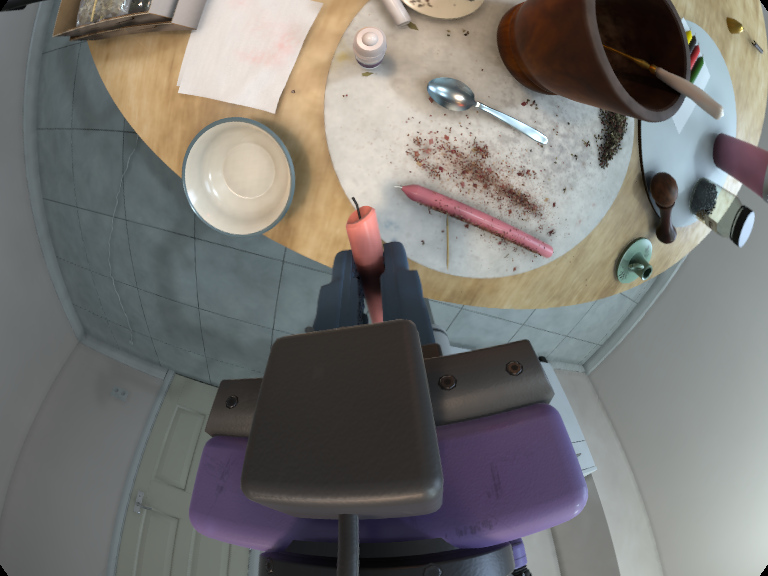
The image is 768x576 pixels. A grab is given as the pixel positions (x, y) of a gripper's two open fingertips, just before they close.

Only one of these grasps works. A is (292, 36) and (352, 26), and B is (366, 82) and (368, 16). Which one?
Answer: B

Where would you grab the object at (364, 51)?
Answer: [[338, 50], [400, 48]]

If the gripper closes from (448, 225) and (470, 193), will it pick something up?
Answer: Yes

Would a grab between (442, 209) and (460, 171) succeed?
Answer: No

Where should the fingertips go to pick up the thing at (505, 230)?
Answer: [[477, 235], [494, 205]]

